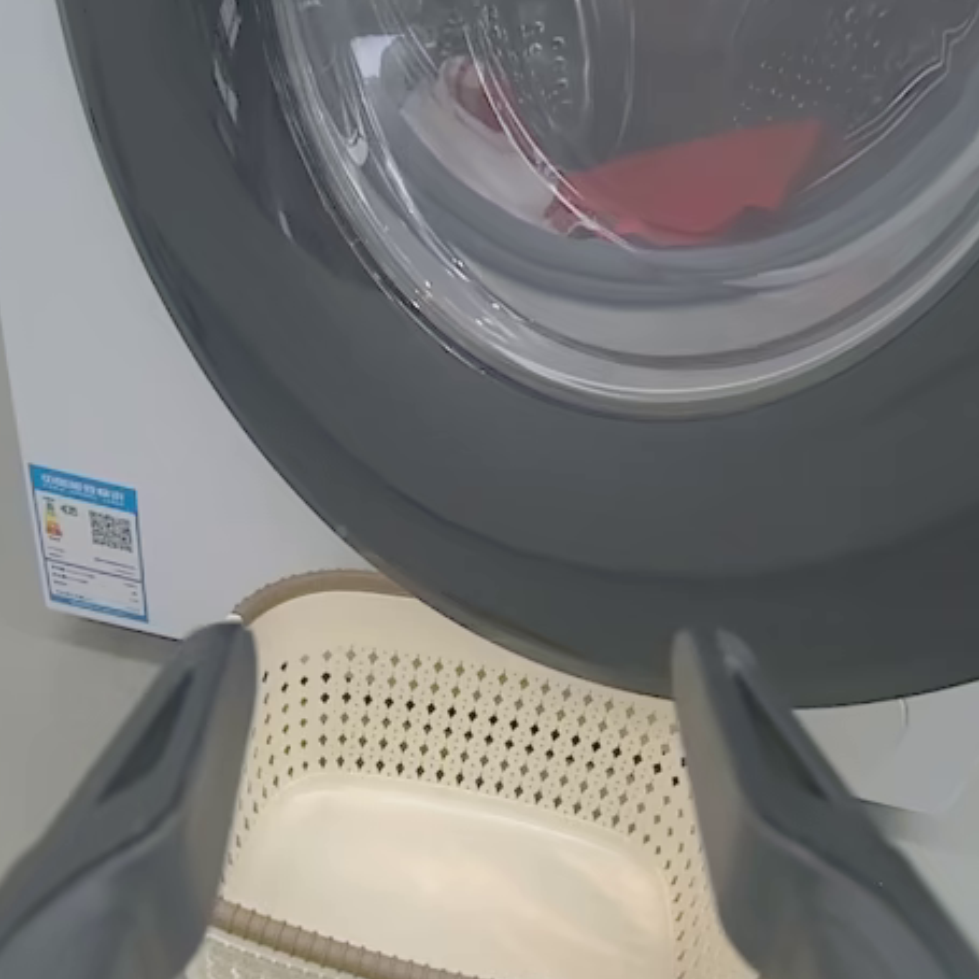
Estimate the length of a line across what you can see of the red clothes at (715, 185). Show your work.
Real size: about 9.9 cm
Endpoints: (593, 214), (807, 164)
Apparent size = sqrt((807 - 593)^2 + (214 - 164)^2) = 220 px
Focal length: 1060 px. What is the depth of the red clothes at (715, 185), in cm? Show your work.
Distance = focal length * real size / apparent size = 1060 * 9.9 / 220 = 47.7 cm
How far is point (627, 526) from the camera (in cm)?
44.9
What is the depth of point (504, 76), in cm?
51.5
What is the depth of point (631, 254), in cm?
48.8
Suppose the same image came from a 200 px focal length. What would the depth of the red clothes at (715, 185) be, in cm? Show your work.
Distance = focal length * real size / apparent size = 200 * 9.9 / 220 = 9.0 cm
